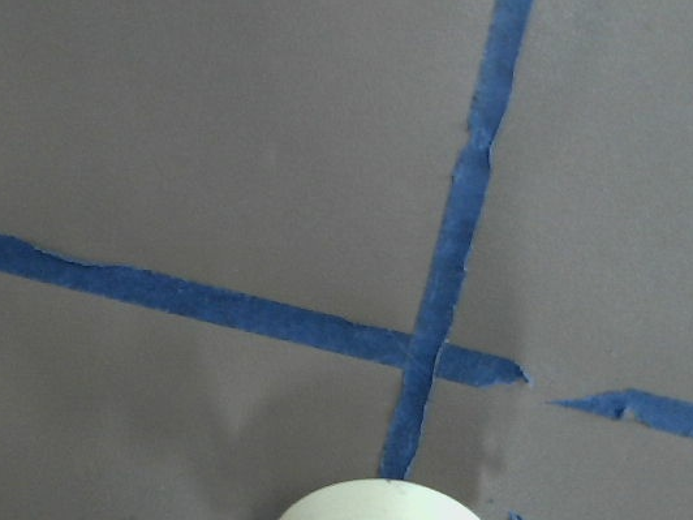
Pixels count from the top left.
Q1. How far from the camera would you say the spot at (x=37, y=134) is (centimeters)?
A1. About 15.8 centimeters.

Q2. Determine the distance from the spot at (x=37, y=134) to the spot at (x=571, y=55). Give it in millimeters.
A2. About 144 millimeters.

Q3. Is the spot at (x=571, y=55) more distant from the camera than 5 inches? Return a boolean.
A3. True

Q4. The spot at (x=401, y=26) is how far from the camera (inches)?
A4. About 6.3 inches.

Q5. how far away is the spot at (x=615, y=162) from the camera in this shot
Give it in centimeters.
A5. About 16.7 centimeters.

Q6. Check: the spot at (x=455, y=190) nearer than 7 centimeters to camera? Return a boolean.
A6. False

